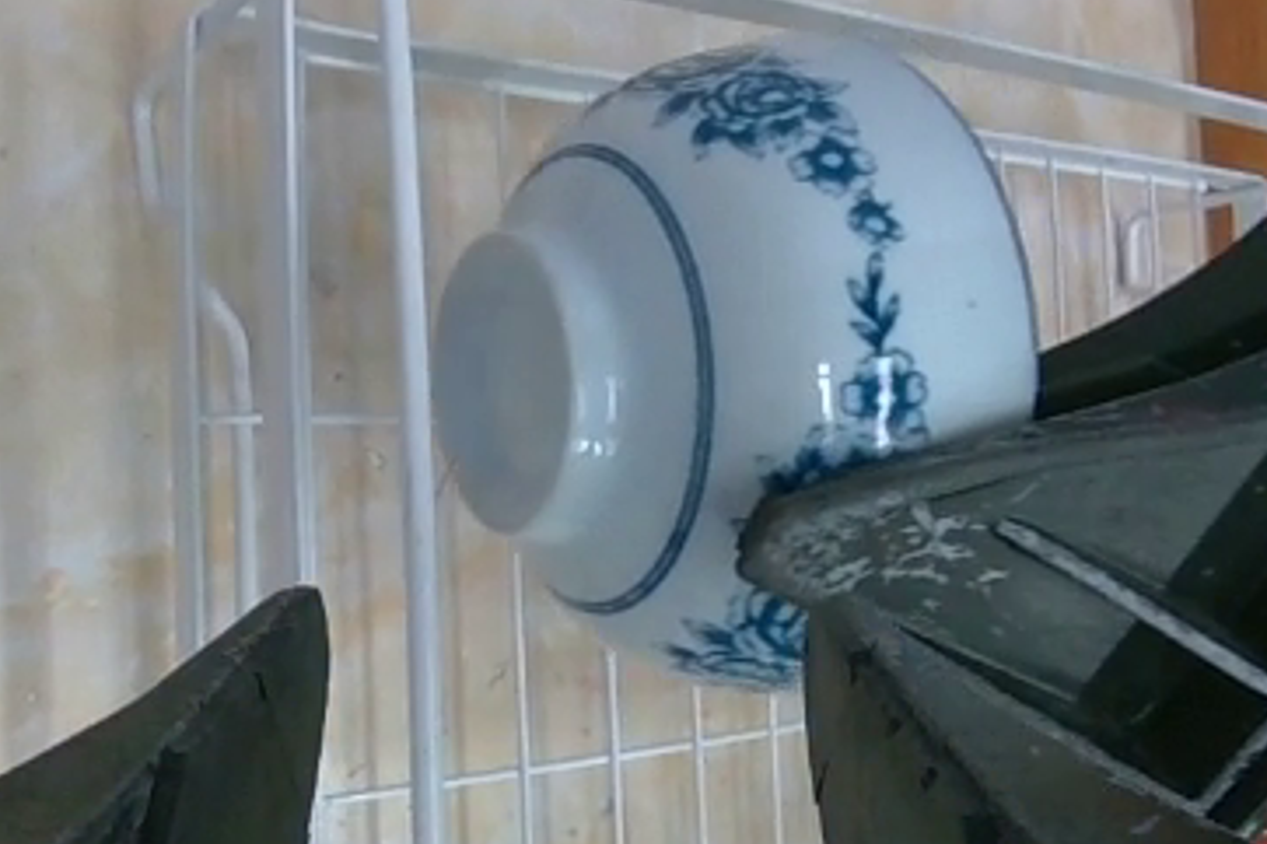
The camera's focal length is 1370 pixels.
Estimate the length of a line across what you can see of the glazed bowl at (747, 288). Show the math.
Actual size ≈ 9.8 cm
Opposite edges: (537, 571), (946, 101)
Size in pixels = √((946 − 537)² + (571 − 101)²) = 623 px
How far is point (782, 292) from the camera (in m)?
0.190
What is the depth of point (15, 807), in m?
0.090
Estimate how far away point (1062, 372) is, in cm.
20.4
